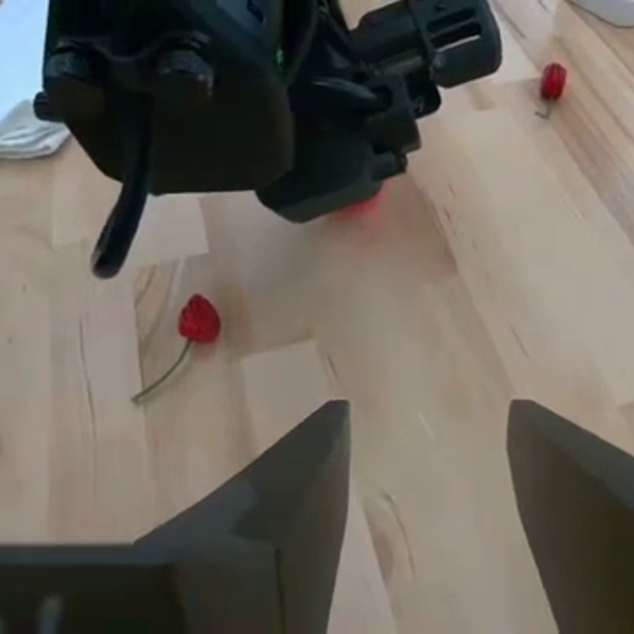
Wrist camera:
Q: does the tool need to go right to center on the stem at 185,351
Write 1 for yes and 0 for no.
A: 0
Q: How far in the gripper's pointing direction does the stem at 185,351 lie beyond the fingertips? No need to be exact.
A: Around 19 cm to go.
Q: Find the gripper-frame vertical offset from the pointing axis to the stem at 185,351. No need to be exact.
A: It's 7 cm down in the gripper's frame.
